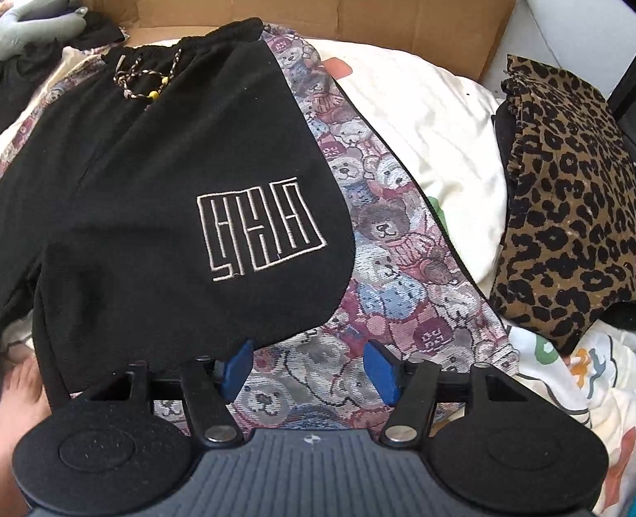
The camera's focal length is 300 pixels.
Where along the depth axis is the surface at x=406, y=399, counting from the camera? Answer in a sentence.
Answer: The surface at x=406, y=399 has a depth from the camera of 6.9 centimeters.
Give me the range from the camera to the surface at x=191, y=452. Answer in a sentence.
Answer: The surface at x=191, y=452 appears at a camera distance of 4.8 centimeters.
What's the depth of the surface at x=152, y=145 in this frame? Answer in a sentence.
Answer: From the viewpoint of this photo, the surface at x=152, y=145 is 25.8 centimeters away.
